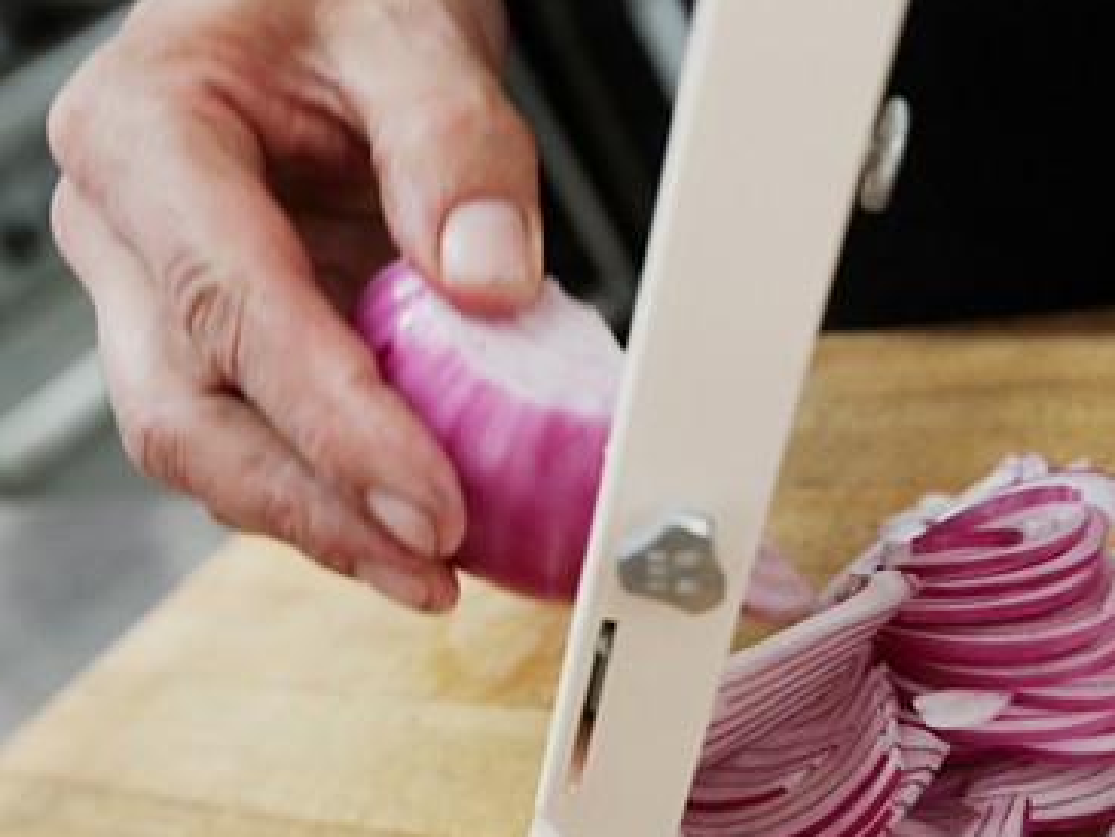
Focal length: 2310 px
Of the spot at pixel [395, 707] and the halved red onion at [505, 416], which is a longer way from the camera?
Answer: the spot at pixel [395, 707]
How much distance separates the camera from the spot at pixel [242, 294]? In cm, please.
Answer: 47.0 centimetres
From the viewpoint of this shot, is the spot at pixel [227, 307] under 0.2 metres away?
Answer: no
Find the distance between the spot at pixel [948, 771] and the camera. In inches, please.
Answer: 19.6 inches
